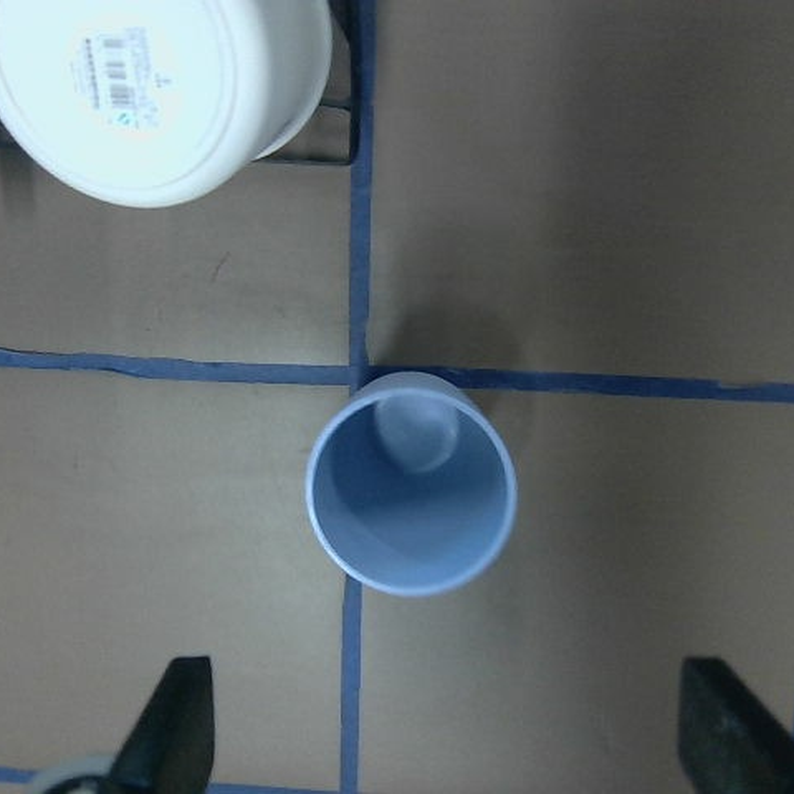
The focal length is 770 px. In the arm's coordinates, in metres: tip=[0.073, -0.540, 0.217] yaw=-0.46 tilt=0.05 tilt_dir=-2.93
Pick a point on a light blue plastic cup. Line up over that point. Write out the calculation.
Light blue plastic cup: at (411, 502)
Spot straight below the gripper: (425, 449)
Error right in the picture: about -0.008 m
Error up in the picture: about -0.021 m
Picture right, in the arm's axes = (cos(yaw), sin(yaw)) = (cos(-0.46), sin(-0.46)) = (0.896, -0.444)
Picture up, in the arm's axes = (-sin(yaw), cos(yaw)) = (0.444, 0.896)
Move = error right * picture right + error up * picture up = -0.008 * (0.896, -0.444) + (-0.021) * (0.444, 0.896) = (-0.016, -0.015) m
New position = tip + move = (0.073, -0.540) + (-0.016, -0.015) = (0.057, -0.555) m
Distance to move = sqrt((-0.016)^2 + (-0.015)^2) = 0.022 m
Already lined up (within 0.02 m)? 0.022 >= 0.02, so no
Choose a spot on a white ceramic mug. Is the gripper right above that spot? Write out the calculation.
White ceramic mug: at (148, 91)
Spot straight below the gripper: (425, 449)
Error right in the picture: about -0.076 m
Error up in the picture: about 0.136 m
Picture right, in the arm's axes = (cos(yaw), sin(yaw)) = (cos(-0.46), sin(-0.46)) = (0.896, -0.444)
Picture up, in the arm's axes = (-sin(yaw), cos(yaw)) = (0.444, 0.896)
Move = error right * picture right + error up * picture up = -0.076 * (0.896, -0.444) + 0.136 * (0.444, 0.896) = (-0.008, 0.156) m
New position = tip + move = (0.073, -0.540) + (-0.008, 0.156) = (0.065, -0.384) m
Distance to move = sqrt((-0.008)^2 + 0.156^2) = 0.156 m
Lined up (within 0.02 m)? 0.156 >= 0.02, so no
